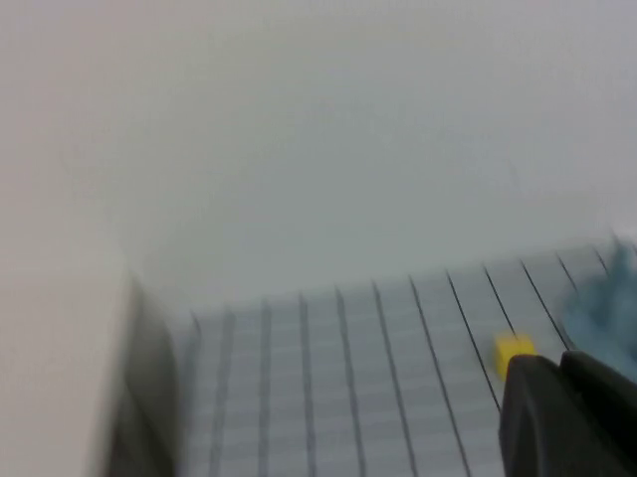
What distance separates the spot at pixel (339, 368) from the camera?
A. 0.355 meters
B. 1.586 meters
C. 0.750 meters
C. 0.750 meters

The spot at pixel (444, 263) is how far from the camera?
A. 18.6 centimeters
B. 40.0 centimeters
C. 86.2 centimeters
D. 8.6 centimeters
C. 86.2 centimeters

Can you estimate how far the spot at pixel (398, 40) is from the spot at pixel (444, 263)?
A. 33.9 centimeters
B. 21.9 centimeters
A. 33.9 centimeters

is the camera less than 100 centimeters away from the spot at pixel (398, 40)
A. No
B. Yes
B. Yes

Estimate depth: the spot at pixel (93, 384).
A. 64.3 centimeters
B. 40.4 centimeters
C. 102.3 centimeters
A. 64.3 centimeters

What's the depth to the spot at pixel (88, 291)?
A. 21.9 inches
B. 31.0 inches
B. 31.0 inches

